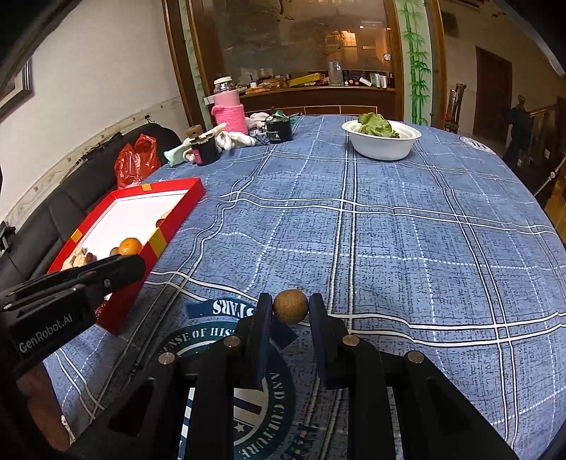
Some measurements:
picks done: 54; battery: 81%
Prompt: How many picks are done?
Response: 54 picks are done.

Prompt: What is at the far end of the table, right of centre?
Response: A white bowl with leafy greens

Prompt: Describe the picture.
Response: A black gripper holds a small round brown object over a cloth-covered table, with a red-edged box on the left and a bowl of greens further back.

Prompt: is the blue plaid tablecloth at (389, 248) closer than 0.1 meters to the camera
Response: No

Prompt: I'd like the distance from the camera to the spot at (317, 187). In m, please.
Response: 0.286

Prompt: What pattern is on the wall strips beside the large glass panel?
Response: Green bamboo

